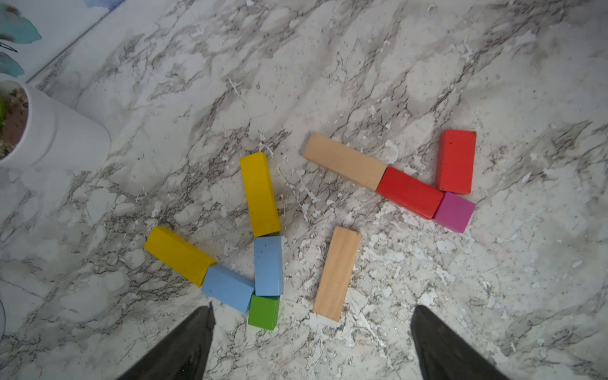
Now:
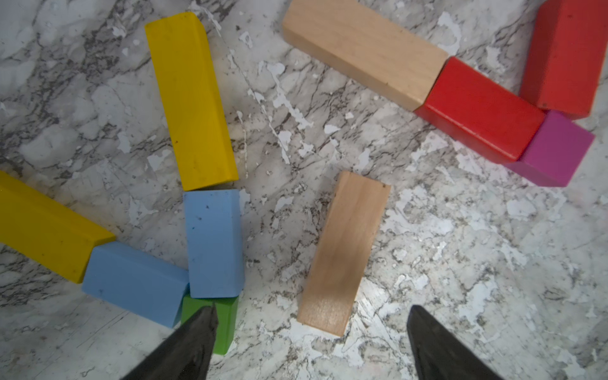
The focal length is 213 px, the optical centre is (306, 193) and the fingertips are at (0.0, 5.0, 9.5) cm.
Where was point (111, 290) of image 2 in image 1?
[216, 290]
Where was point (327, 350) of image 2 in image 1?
[332, 334]
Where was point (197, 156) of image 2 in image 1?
[261, 219]
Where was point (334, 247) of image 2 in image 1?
[331, 269]
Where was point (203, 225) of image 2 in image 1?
[263, 255]
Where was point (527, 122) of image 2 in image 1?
[434, 198]
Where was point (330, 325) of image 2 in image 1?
[333, 318]
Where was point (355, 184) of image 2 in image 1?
[342, 233]
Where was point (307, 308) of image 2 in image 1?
[319, 307]
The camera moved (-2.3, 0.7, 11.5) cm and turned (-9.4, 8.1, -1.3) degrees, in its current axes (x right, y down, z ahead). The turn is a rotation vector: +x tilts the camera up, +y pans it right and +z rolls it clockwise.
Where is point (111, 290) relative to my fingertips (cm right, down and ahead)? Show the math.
In image 1: (216, 290)
Lens distortion: small
With the camera's turn undone = (216, 290) rotated by (9.4, -8.1, 1.3) degrees = (183, 253)
Shift in x = 183 − 111 = 72 px
Pixels from centre = 183 − 306 = -123 px
Depth = (focal length × move right − pixels from centre × move ahead) / shift = (213 × (-2.3) − (-123) × 11.5) / 72 = (-489.9 − (-1414.5)) / 72 = 924.6 / 72 = 12.8 cm
Right of the camera ≈ -11.8 cm
Down from the camera ≈ 5.4 cm
From the fingertips = (right, down, depth) − fingertips = (-11.8, 5.4, 12.8) − (0.0, 5.0, 9.5) = (-11.8, 0.4, 3.3) cm
Would closing now pinch that exact spot? no
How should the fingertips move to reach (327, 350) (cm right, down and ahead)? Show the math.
In image 1: (332, 334)
Lens distortion: small
With the camera's turn undone = (332, 334) rotated by (9.4, -8.1, 1.3) degrees = (298, 288)
Shift in y = 288 − 350 = -62 px
Pixels from centre = 288 − 193 = 95 px
Depth = (focal length × move down − pixels from centre × move ahead) / shift = (213 × 0.7 − 95 × 11.5) / (-62) = (149.1 − 1092.5) / (-62) = -943.4 / (-62) = 15.2 cm
Right of the camera ≈ 1.5 cm
Down from the camera ≈ 10.5 cm
From the fingertips = (right, down, depth) − fingertips = (1.5, 10.5, 15.2) − (0.0, 5.0, 9.5) = (1.5, 5.5, 5.7) cm
Would closing now pinch that exact spot? no
